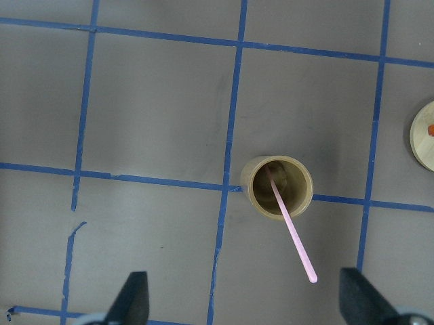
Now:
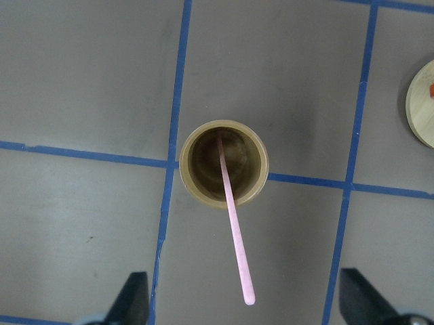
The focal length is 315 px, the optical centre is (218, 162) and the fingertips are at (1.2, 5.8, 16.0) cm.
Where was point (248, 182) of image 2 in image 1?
[294, 200]
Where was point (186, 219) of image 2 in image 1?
[238, 231]
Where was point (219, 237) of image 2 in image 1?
[265, 245]
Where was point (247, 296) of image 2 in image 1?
[311, 277]
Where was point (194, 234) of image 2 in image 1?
[245, 243]
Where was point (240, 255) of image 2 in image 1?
[301, 250]
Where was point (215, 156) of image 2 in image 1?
[262, 180]
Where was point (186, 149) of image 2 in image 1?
[252, 177]
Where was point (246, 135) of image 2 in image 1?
[293, 165]
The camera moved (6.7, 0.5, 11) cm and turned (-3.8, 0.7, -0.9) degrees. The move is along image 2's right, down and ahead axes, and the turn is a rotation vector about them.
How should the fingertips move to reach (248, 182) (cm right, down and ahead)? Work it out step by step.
Same point in image 1: (294, 200)
Lens distortion: small
Corrected for the turn = (294, 200) rotated by (3.8, -0.7, 0.9) degrees = (289, 180)
Parallax in x = 289 - 248 = 41 px
Pixels from centre = 289 - 218 = 71 px
Depth = (focal length * move right - pixels from centre * move ahead) / parallax = (315 * 6.7 - 71 * 11) / 41 = (2110.5 - 781) / 41 = 1329.5 / 41 = 32.4 cm
Right of the camera = (x - centre x) * depth / focal length = (248 - 218) * 32.4 / 315 = 3.1 cm
Down from the camera = (y - centre y) * depth / focal length = (182 - 162) * 32.4 / 315 = 2.1 cm
Offset = (right, down, depth) - fingertips = (3.1, 2.1, 32.4) - (1.2, 5.8, 16.0) = (1.9, -3.7, 16.4) cm
Is that point where the fingertips would close? no
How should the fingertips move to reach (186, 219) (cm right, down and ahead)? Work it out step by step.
Same point in image 1: (238, 231)
Lens distortion: small
Corrected for the turn = (238, 231) rotated by (3.8, -0.7, 0.9) degrees = (233, 210)
Parallax in x = 233 - 186 = 47 px
Pixels from centre = 233 - 218 = 15 px
Depth = (focal length * move right - pixels from centre * move ahead) / parallax = (315 * 6.7 - 15 * 11) / 47 = (2110.5 - 165) / 47 = 1945.5 / 47 = 41.4 cm
Right of the camera = (x - centre x) * depth / focal length = (186 - 218) * 41.4 / 315 = -4.2 cm
Down from the camera = (y - centre y) * depth / focal length = (219 - 162) * 41.4 / 315 = 7.5 cm
Offset = (right, down, depth) - fingertips = (-4.2, 7.5, 41.4) - (1.2, 5.8, 16.0) = (-5.4, 1.7, 25.4) cm
Is that point where the fingertips would close? no
